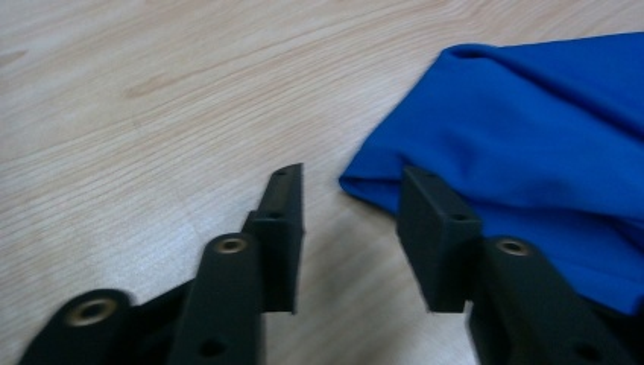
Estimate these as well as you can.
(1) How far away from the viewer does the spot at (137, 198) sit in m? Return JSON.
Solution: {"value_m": 0.135}
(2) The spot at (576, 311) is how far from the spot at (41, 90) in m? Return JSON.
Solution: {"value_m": 0.216}
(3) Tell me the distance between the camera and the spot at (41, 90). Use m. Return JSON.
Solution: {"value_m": 0.158}
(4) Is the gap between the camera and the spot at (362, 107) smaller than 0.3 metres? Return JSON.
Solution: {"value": true}
